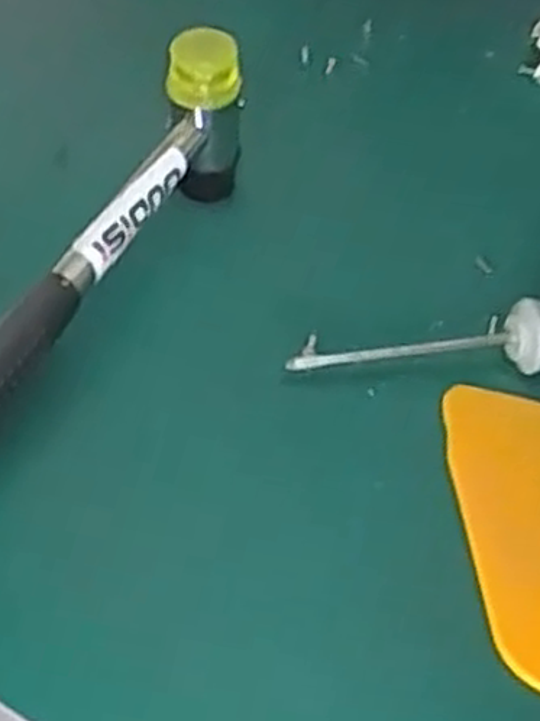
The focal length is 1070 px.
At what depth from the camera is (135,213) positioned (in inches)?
13.78

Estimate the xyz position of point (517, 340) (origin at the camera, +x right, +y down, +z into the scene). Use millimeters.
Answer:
(79, -6, 346)

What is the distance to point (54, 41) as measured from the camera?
0.514 meters

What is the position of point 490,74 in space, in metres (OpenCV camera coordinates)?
(0.099, -0.129, 0.496)

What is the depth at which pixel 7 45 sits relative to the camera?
1.626 feet

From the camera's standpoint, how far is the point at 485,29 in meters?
0.516

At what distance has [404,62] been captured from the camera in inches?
19.88

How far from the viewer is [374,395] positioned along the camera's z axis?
0.341 meters

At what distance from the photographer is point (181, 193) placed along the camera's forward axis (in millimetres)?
401

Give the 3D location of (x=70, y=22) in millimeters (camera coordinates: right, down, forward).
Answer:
(-97, -163, 519)

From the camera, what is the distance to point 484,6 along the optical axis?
0.533 meters

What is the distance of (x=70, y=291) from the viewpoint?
0.327 metres
